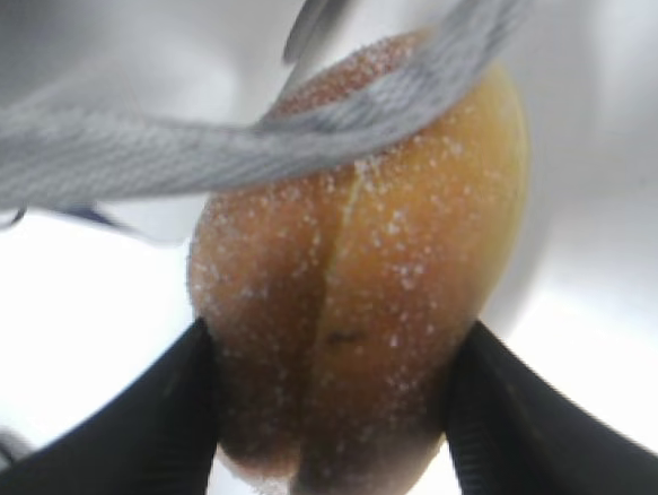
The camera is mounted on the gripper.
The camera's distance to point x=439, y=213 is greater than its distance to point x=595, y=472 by 28 mm.
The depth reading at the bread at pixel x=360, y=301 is 92 mm.
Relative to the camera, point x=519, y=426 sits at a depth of 77 mm.
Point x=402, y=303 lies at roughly 92 mm from the camera.
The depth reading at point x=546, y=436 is 74 mm.
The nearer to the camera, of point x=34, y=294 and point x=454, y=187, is point x=454, y=187.
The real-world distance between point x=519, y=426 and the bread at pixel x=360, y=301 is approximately 30 mm.
